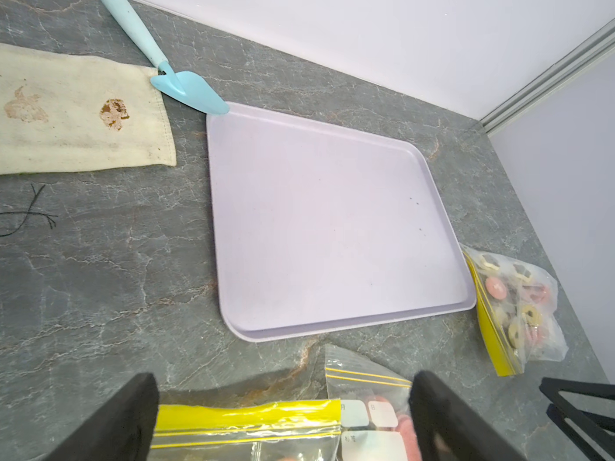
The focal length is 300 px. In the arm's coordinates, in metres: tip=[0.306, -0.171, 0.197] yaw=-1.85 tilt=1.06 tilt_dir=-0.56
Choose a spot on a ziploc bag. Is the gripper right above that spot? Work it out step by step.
Ziploc bag: pixel (269, 446)
Spot straight below the gripper: (180, 400)
Error right in the image: about 0.067 m
Error up in the image: about -0.030 m
Image right, in the arm's axes = (cos(yaw), sin(yaw)) = (cos(-1.85), sin(-1.85)) = (-0.276, -0.961)
Image up, in the arm's axes = (-sin(yaw), cos(yaw)) = (0.961, -0.276)
Move = error right * image right + error up * image up = 0.067 * (-0.276, -0.961) + (-0.030) * (0.961, -0.276) = (-0.047, -0.056) m
New position = tip + move = (0.306, -0.171) + (-0.047, -0.056) = (0.259, -0.227) m
Length of the move = sqrt((-0.047)^2 + (-0.056)^2) = 0.073 m
Lined up (within 0.02 m)? 0.073 >= 0.02, so no
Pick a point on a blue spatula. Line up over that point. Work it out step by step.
Blue spatula: pixel (185, 85)
Spot straight below the gripper: (180, 400)
Error right in the image: about -0.046 m
Error up in the image: about 0.313 m
Image right, in the arm's axes = (cos(yaw), sin(yaw)) = (cos(-1.85), sin(-1.85)) = (-0.276, -0.961)
Image up, in the arm's axes = (-sin(yaw), cos(yaw)) = (0.961, -0.276)
Move = error right * image right + error up * image up = -0.046 * (-0.276, -0.961) + 0.313 * (0.961, -0.276) = (0.313, -0.042) m
New position = tip + move = (0.306, -0.171) + (0.313, -0.042) = (0.619, -0.213) m
Length of the move = sqrt(0.313^2 + (-0.042)^2) = 0.316 m
Lined up to begin with (within 0.02 m)? 0.316 >= 0.02, so no
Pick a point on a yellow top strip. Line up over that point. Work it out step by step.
Yellow top strip: pixel (313, 413)
Spot straight below the gripper: (180, 400)
Error right in the image: about 0.101 m
Error up in the image: about -0.010 m
Image right, in the arm's axes = (cos(yaw), sin(yaw)) = (cos(-1.85), sin(-1.85)) = (-0.276, -0.961)
Image up, in the arm's axes = (-sin(yaw), cos(yaw)) = (0.961, -0.276)
Move = error right * image right + error up * image up = 0.101 * (-0.276, -0.961) + (-0.010) * (0.961, -0.276) = (-0.037, -0.094) m
New position = tip + move = (0.306, -0.171) + (-0.037, -0.094) = (0.269, -0.265) m
Length of the move = sqrt((-0.037)^2 + (-0.094)^2) = 0.101 m
Lined up to begin with (within 0.02 m)? 0.101 >= 0.02, so no
